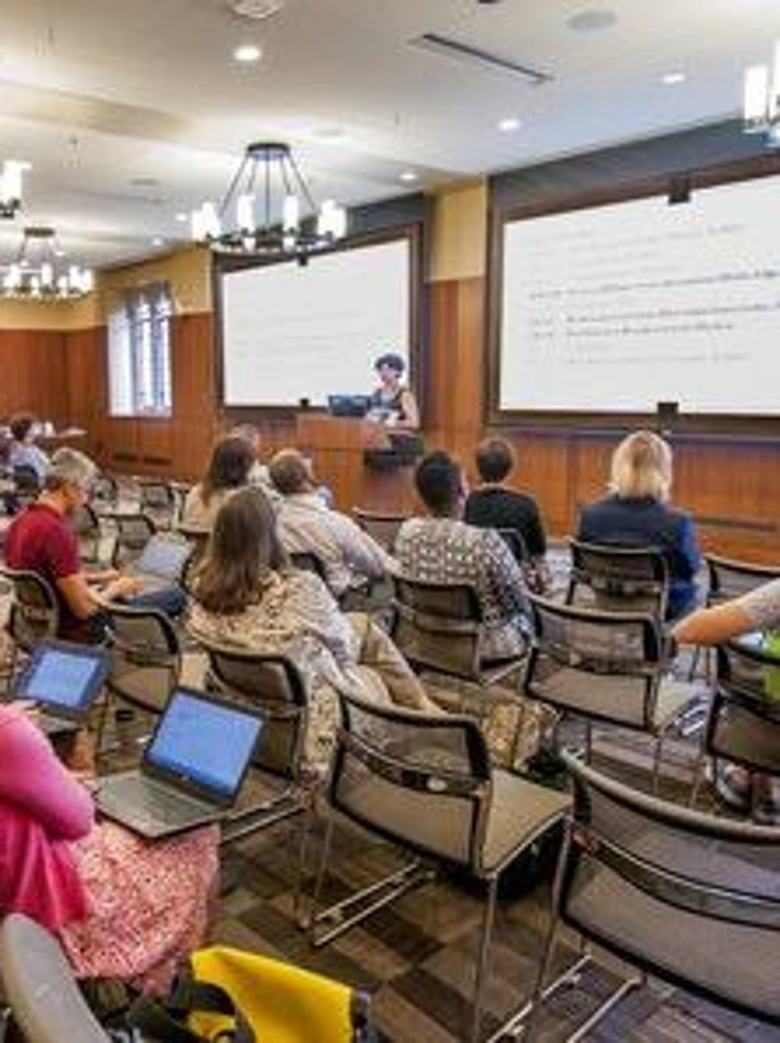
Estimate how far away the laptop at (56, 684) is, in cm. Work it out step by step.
Edges: (23, 667), (102, 692)
True size: about 22.5 cm
Apparent size = sqrt((102 - 23)^2 + (692 - 667)^2) = 83 px
Focal length: about 870 px
Depth = focal length * true size / apparent size = 870 * 22.5 / 83 = 235.8 cm
